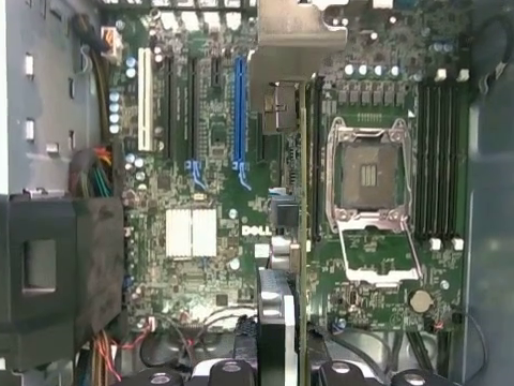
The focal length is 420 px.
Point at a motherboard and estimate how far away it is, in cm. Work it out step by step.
Pixel: (383, 136)
Edge pixels: (124, 153), (465, 153)
Apparent span = 465 - 124 = 341 px
Actual span ≈ 30.4 cm
Depth = focal length * actual span / apparent span = 420 * 30.4 / 341 = 37.4 cm
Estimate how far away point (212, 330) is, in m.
0.382
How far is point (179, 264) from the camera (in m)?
0.377
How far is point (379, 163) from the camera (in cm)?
37.7
